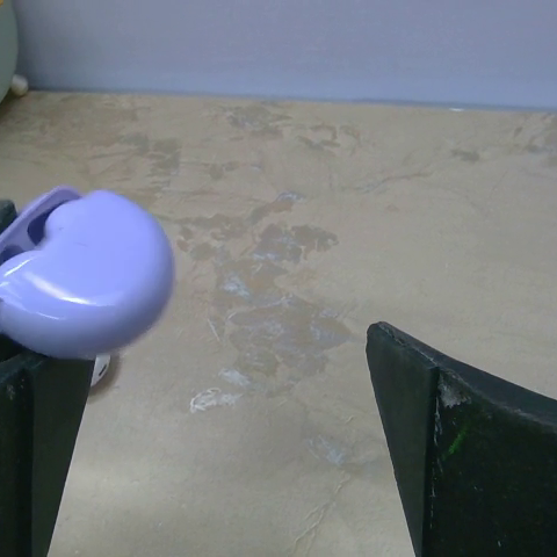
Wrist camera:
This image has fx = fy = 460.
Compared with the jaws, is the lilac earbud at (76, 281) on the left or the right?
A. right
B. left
B
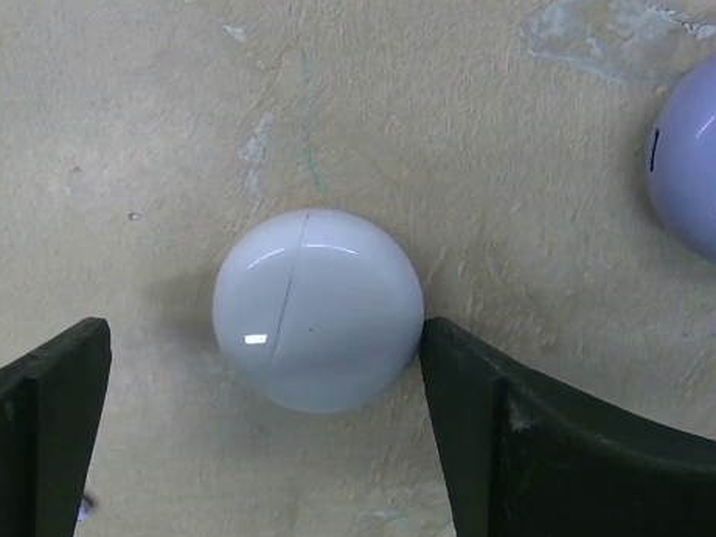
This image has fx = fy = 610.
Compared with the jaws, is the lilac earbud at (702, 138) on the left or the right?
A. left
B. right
B
